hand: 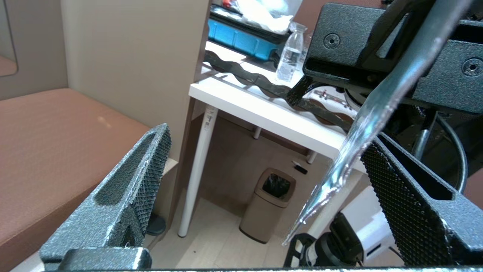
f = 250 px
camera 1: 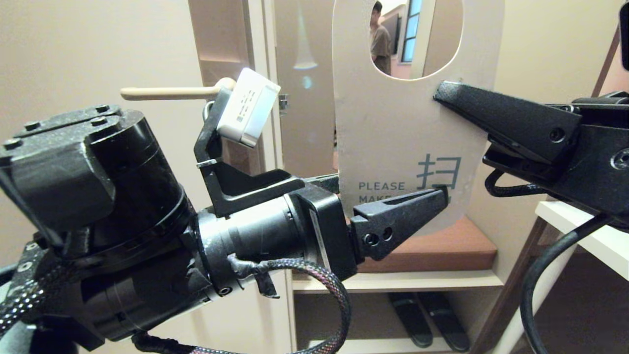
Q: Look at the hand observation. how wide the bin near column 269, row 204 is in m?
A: 0.148 m
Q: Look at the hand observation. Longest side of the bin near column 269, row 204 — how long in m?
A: 0.350 m
